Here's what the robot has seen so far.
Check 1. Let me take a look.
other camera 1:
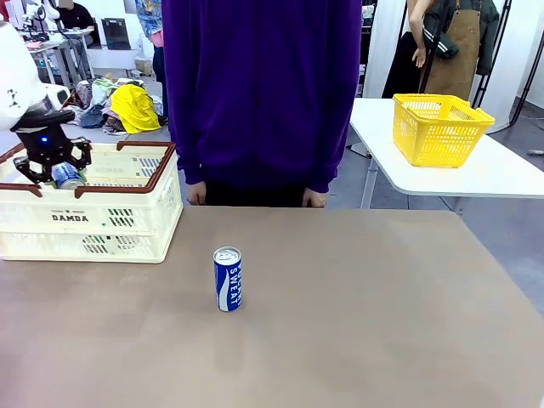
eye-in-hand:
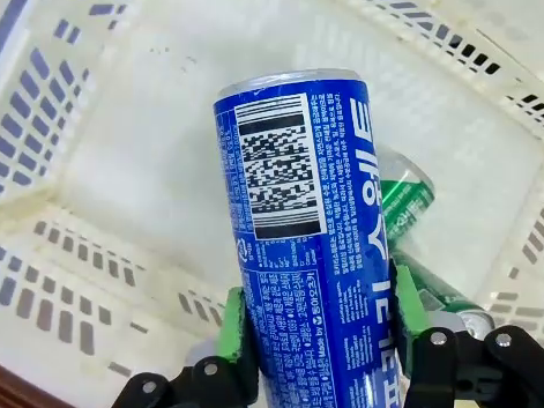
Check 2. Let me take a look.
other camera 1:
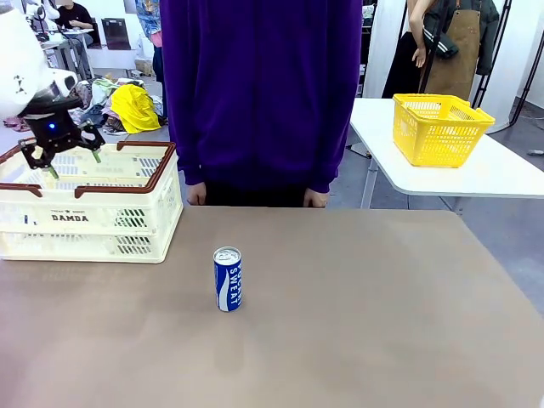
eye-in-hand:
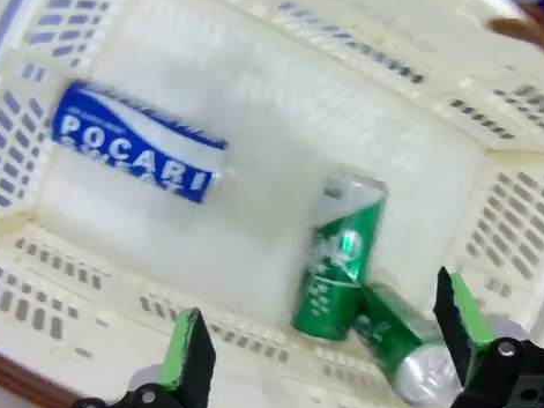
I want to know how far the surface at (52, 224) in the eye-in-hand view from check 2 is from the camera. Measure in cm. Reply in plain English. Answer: It's about 33.0cm away.
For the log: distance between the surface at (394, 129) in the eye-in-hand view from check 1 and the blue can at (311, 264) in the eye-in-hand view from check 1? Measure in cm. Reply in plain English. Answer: Close to 22.7cm.
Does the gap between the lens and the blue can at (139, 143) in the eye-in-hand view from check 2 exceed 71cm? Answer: No
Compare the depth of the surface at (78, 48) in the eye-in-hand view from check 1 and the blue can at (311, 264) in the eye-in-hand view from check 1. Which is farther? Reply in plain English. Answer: Looks like the surface at (78, 48) in the eye-in-hand view from check 1.
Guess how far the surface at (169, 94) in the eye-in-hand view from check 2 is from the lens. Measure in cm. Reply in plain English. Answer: It's about 32.8cm away.
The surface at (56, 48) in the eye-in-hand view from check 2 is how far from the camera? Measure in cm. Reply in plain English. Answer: Depth: 24.0cm.
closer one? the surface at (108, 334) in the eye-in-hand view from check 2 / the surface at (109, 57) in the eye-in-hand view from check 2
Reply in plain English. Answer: Looks like the surface at (108, 334) in the eye-in-hand view from check 2.
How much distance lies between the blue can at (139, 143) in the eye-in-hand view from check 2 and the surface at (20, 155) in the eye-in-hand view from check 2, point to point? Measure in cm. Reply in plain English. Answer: Approximately 9.0cm.
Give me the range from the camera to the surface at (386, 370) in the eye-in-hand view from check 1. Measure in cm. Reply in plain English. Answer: It's 12.0cm away.
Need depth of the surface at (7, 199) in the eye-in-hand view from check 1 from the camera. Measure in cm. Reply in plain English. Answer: The depth is 22.0cm.
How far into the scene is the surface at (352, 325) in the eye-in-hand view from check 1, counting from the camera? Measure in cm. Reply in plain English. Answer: Roughly 11.6cm from the viewpoint.
